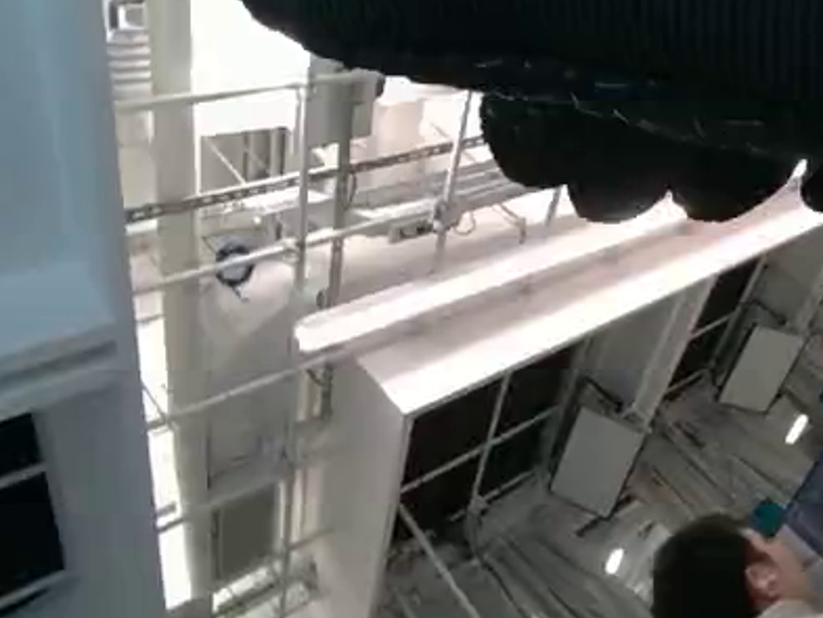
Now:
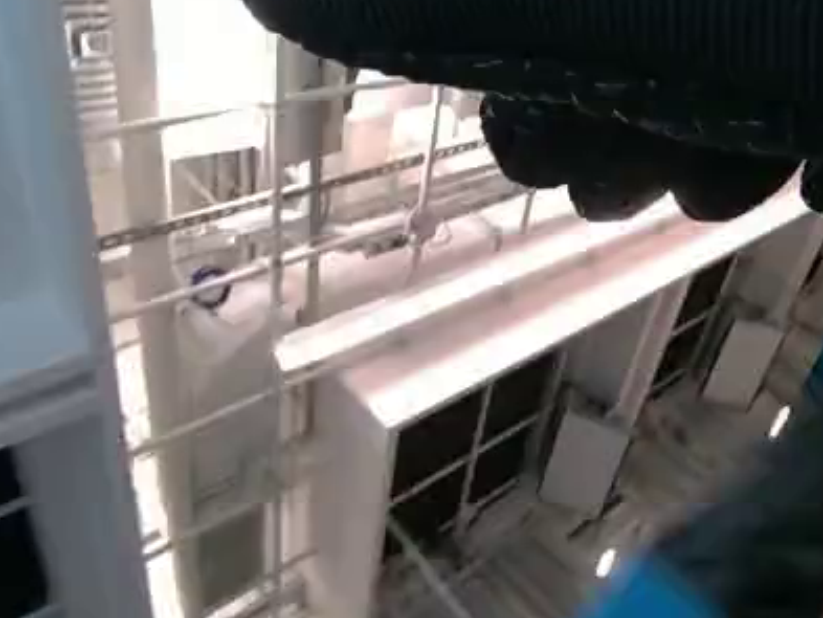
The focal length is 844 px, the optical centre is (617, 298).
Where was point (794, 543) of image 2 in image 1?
moved
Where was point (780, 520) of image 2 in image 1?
moved
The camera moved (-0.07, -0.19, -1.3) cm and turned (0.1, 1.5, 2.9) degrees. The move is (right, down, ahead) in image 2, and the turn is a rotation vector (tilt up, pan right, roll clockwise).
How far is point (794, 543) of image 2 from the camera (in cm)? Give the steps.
Match in image 1: it moved, so can't triangulate
Estimated depth: about 14.7 cm
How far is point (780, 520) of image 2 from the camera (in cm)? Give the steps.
Match in image 1: it moved, so can't triangulate
Estimated depth: about 14.8 cm
